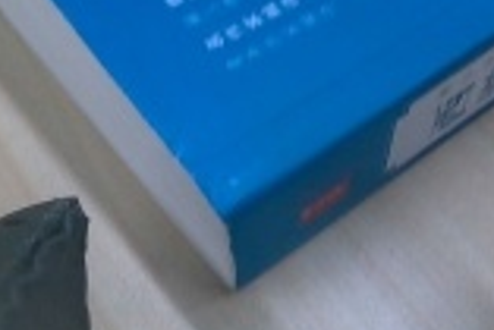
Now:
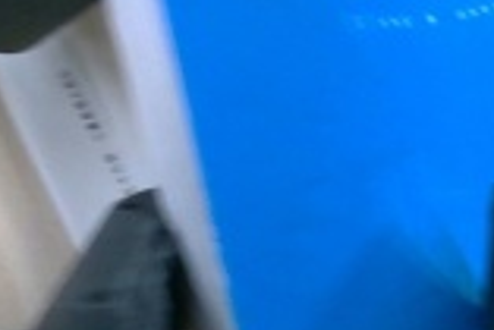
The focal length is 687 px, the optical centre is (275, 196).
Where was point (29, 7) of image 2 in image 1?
moved
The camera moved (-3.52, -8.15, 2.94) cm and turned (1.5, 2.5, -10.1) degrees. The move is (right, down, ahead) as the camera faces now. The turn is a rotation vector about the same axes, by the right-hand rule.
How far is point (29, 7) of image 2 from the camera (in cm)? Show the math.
Same point in image 1: it moved, so can't triangulate
Depth ≈ 9.4 cm
